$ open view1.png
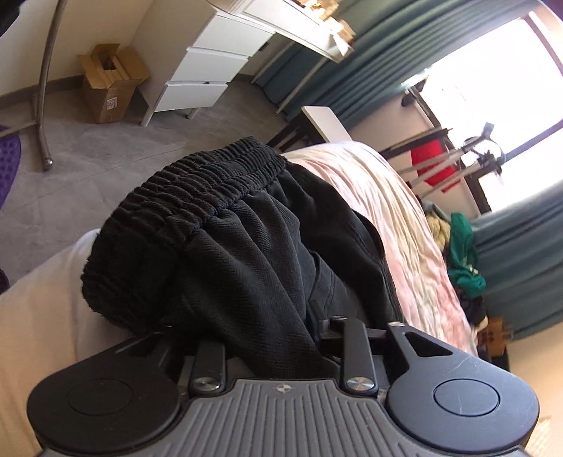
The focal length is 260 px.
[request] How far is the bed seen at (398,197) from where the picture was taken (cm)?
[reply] Approx. 64.8 cm
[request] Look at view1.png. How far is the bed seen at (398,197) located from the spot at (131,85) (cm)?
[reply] Approx. 103.2 cm
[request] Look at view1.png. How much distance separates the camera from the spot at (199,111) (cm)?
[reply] Approx. 125.9 cm
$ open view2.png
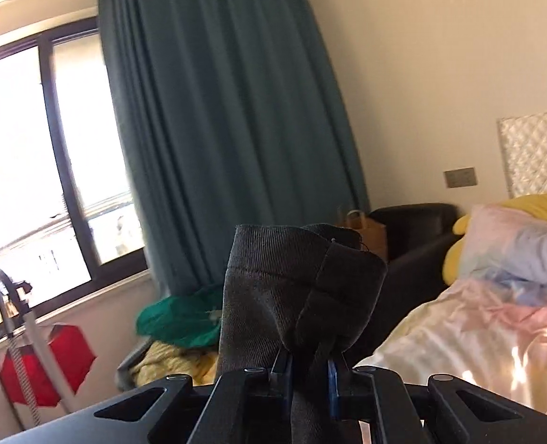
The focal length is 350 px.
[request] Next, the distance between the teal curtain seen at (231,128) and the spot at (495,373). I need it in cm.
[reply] Approx. 149.4 cm
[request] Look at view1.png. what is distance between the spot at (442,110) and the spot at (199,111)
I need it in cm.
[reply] Approx. 167.7 cm
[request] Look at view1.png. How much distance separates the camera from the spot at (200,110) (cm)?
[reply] Approx. 127.2 cm
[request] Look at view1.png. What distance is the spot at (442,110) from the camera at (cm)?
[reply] Approx. 149.4 cm
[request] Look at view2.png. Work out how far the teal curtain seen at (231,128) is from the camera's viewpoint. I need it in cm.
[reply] Approx. 166.1 cm
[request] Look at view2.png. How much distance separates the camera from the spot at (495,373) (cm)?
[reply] Approx. 47.5 cm
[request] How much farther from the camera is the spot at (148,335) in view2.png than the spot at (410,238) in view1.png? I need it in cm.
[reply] 63.7 cm
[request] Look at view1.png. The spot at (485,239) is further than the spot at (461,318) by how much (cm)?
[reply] Approx. 72.0 cm
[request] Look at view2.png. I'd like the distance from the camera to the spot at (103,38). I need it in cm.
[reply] Approx. 136.7 cm
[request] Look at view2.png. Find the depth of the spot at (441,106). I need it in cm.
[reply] Approx. 143.3 cm
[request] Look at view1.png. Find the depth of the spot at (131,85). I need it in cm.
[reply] Approx. 76.0 cm
